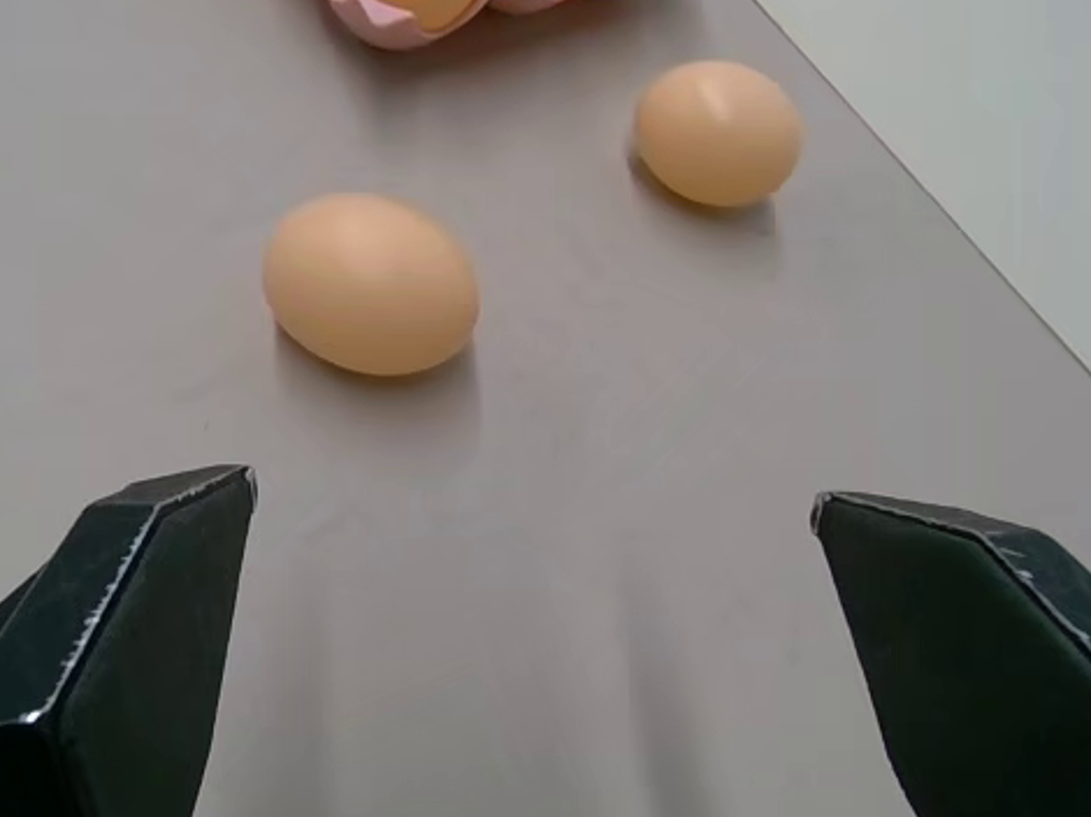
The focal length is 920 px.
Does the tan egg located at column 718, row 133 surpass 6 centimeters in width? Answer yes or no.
no

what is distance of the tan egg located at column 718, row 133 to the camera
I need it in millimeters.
approx. 250 millimeters

